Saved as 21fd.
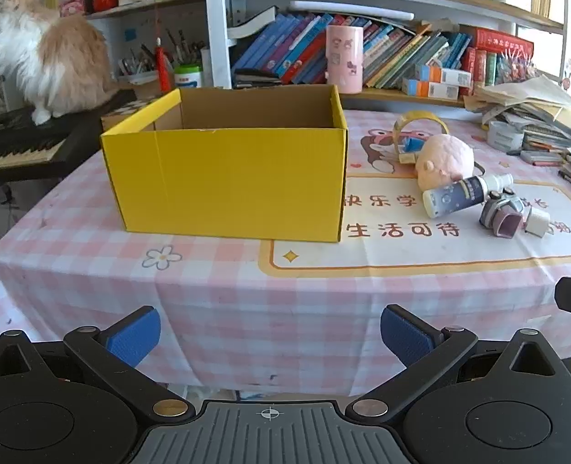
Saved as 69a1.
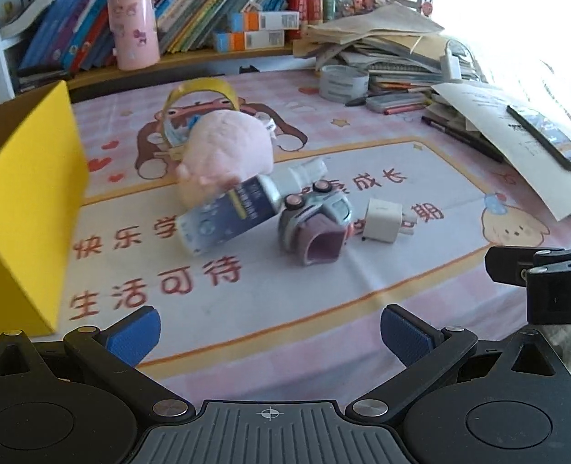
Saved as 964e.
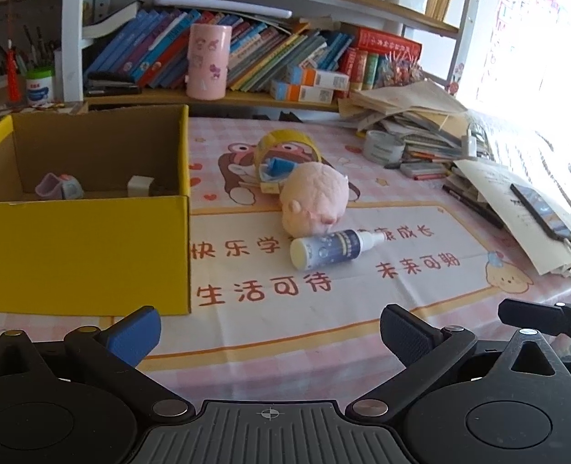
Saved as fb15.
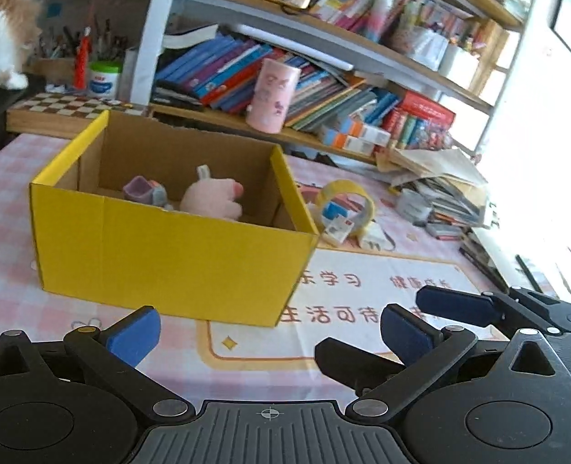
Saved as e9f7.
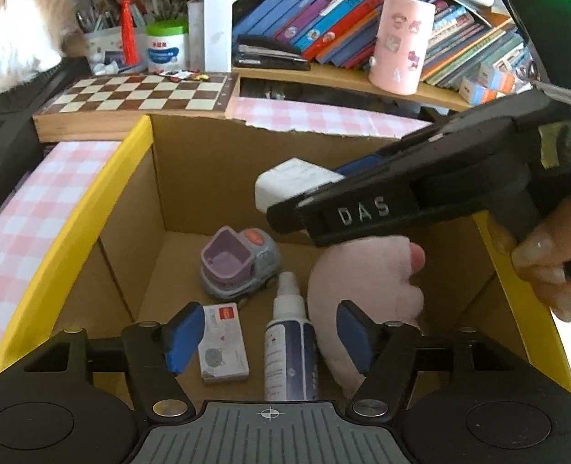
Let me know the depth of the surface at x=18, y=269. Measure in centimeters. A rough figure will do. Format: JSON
{"answer_cm": 24}
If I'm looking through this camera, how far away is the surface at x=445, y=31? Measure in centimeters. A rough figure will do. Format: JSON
{"answer_cm": 50}
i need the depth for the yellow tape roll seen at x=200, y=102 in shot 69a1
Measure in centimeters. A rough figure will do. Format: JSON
{"answer_cm": 50}
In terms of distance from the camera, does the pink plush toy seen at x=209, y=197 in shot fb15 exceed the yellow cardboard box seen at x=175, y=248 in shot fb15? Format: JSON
{"answer": true}
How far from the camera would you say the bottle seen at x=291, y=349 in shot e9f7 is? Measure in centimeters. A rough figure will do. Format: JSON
{"answer_cm": 20}
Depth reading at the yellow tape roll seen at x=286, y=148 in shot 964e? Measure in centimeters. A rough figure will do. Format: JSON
{"answer_cm": 45}
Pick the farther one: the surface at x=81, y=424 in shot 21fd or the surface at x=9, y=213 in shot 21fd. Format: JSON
{"answer": "surface at x=9, y=213 in shot 21fd"}
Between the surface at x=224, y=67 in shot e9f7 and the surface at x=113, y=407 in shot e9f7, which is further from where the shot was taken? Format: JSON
{"answer": "surface at x=224, y=67 in shot e9f7"}
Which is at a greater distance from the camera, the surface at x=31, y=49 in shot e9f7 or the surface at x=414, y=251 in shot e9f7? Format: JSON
{"answer": "surface at x=31, y=49 in shot e9f7"}
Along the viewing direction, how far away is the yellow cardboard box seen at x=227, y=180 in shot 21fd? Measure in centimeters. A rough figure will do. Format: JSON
{"answer_cm": 31}
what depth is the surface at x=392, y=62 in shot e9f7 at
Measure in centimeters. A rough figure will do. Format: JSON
{"answer_cm": 47}
